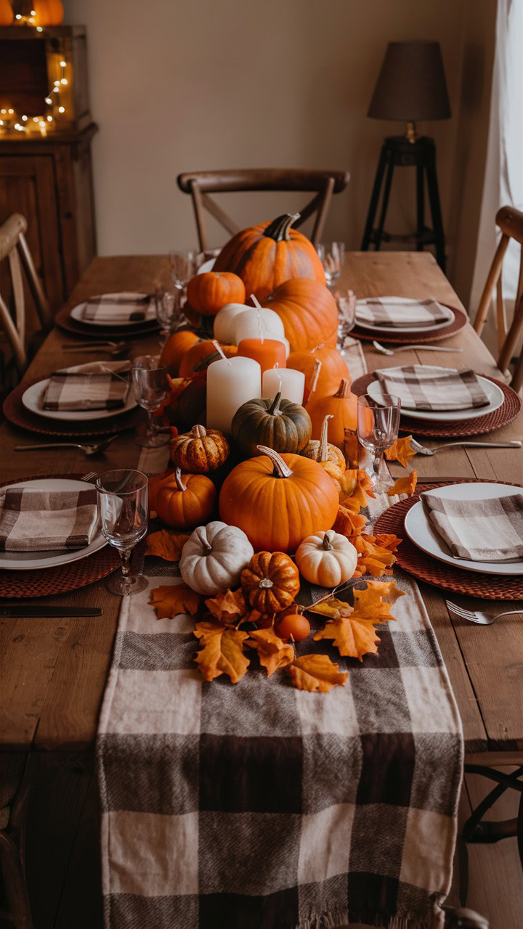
### Camera distance of the woven placemat at pixel x=460, y=425?
That's 2.41 metres.

### Guess how far the large orange pumpkin at pixel x=278, y=500 is from the lens.
Roughly 1.91 metres from the viewpoint.

### How much distance separates the camera from the plaid napkin at pixel x=433, y=387?
2.51 metres, roughly.

### How far does the wine glass at pixel x=123, y=522 lie from the point of view of this shot?
Approximately 1.89 metres.

### How far does the camera sit from point x=100, y=689?
I'd estimate 1.76 metres.

### Say the depth of point x=116, y=330.
2.92 metres or so.

